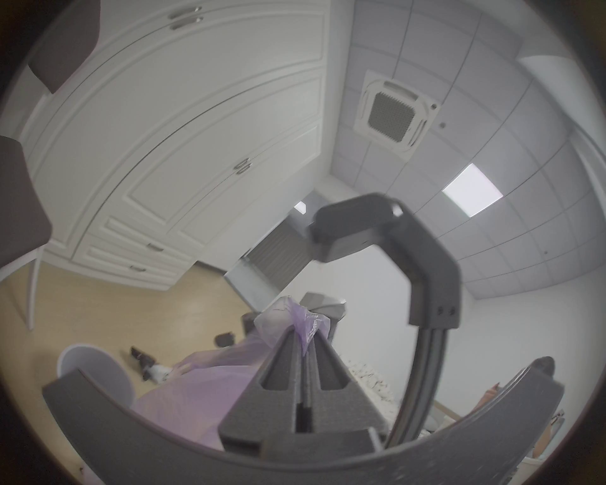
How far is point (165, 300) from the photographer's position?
94.4 centimetres

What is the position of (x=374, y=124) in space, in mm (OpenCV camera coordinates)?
(916, -1502, 1690)

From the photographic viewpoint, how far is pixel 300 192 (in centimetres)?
286.7

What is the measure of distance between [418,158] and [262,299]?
3789mm

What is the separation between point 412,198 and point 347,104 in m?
1.643

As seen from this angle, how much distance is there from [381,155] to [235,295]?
3017mm

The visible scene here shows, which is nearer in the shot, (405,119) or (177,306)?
(177,306)

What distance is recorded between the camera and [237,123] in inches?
25.73

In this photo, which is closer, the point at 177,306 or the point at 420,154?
the point at 177,306

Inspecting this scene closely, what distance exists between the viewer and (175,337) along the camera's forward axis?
76.7cm

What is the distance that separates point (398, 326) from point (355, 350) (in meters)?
0.782

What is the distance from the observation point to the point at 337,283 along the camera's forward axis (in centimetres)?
253.2

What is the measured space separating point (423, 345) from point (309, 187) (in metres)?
3.072

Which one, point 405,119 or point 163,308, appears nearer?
point 163,308

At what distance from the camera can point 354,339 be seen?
2.222 m

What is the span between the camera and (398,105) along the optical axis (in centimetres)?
127.6

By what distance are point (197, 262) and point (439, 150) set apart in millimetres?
3275

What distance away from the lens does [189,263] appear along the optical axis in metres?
1.071

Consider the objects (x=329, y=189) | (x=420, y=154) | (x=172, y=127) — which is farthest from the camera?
(x=329, y=189)

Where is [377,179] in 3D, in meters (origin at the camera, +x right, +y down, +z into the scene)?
(1.222, -1.034, 2.422)

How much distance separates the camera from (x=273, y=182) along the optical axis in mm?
1229

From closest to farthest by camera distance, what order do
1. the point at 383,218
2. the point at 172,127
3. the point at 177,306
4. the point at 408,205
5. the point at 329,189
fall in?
the point at 383,218 < the point at 172,127 < the point at 177,306 < the point at 408,205 < the point at 329,189

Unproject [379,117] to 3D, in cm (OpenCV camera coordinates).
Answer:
(93.0, -152.0, 156.8)
